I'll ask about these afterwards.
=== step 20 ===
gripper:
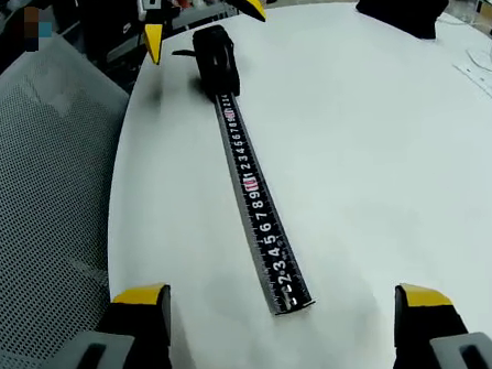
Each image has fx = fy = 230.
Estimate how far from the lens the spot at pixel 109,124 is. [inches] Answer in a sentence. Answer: From the viewpoint of this photo, the spot at pixel 109,124 is 12.3 in away.
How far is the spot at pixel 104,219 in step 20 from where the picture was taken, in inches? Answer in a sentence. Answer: The distance from the camera to the spot at pixel 104,219 in step 20 is 9.5 in.
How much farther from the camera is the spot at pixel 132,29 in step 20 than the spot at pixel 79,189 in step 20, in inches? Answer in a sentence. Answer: Along the optical axis, the spot at pixel 132,29 in step 20 is offset behind the spot at pixel 79,189 in step 20 by 24.5 in.
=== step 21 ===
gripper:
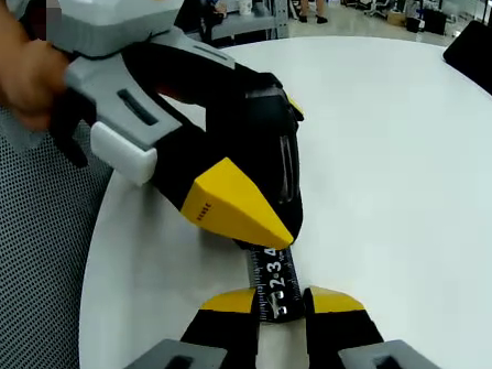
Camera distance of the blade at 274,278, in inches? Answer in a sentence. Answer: Measured from the camera, the blade at 274,278 is 4.7 in away.
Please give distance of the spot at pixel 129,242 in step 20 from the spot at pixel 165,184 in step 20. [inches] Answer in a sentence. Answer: The spot at pixel 165,184 in step 20 lies at a distance from the spot at pixel 129,242 in step 20 of about 2.6 in.
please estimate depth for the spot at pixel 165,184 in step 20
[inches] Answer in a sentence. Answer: Seen from the camera, the spot at pixel 165,184 in step 20 lies at a depth of 8.7 in.
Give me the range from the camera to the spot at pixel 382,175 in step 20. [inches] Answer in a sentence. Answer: The camera's distance to the spot at pixel 382,175 in step 20 comes out to 7.1 in.
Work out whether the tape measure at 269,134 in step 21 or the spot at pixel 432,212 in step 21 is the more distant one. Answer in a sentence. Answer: Of the two, the tape measure at 269,134 in step 21 and the spot at pixel 432,212 in step 21, the farther is the spot at pixel 432,212 in step 21.
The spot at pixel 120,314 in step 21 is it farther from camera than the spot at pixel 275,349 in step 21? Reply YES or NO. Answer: YES
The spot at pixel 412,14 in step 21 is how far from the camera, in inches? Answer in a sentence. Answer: The spot at pixel 412,14 in step 21 is at a depth of 105.2 in.
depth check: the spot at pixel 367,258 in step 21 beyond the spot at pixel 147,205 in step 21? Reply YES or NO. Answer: NO
